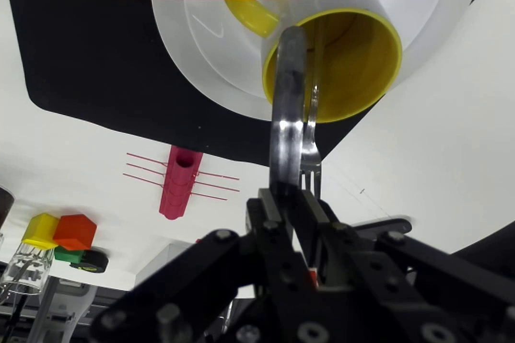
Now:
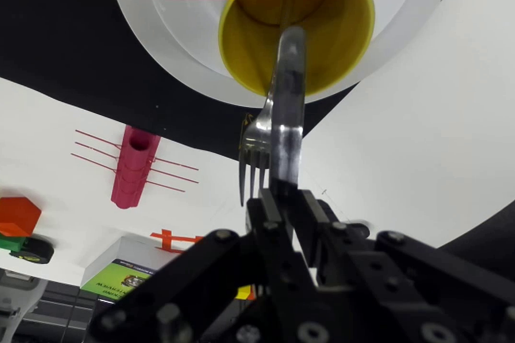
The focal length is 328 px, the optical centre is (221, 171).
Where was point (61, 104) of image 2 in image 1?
[113, 132]
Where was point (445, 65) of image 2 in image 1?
[476, 66]
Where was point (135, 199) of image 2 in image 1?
[182, 209]
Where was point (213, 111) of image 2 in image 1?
[251, 127]
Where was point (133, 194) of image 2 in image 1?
[180, 206]
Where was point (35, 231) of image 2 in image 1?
[93, 244]
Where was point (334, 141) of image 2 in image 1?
[369, 144]
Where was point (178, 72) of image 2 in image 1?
[219, 98]
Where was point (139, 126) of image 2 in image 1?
[183, 145]
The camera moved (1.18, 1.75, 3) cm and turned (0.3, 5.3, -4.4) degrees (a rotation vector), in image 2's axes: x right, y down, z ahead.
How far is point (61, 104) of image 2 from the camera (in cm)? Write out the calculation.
In image 1: (113, 132)
Lens distortion: small
With the camera's turn undone = (113, 132) rotated by (-0.3, -5.3, 4.4) degrees = (82, 123)
Parallax in x = 82 - 61 = 21 px
Pixels from centre = 82 - 221 = -139 px
Depth = (focal length · move right - pixels from centre · move ahead) / parallax = (328 · 1.18 - (-139) · 3) / 21 = (387.04 - (-417)) / 21 = 804.04 / 21 = 38.3 cm
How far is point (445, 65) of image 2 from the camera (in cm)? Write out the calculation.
In image 1: (476, 66)
Lens distortion: small
With the camera's turn undone = (476, 66) rotated by (-0.3, -5.3, 4.4) degrees = (437, 92)
Parallax in y = 92 - 65 = 27 px
Pixels from centre = 92 - 171 = -79 px
Depth = (focal length · move down - pixels from centre · move ahead) / parallax = (328 · 1.75 - (-79) · 3) / 27 = (574 - (-237)) / 27 = 811 / 27 = 30.0 cm
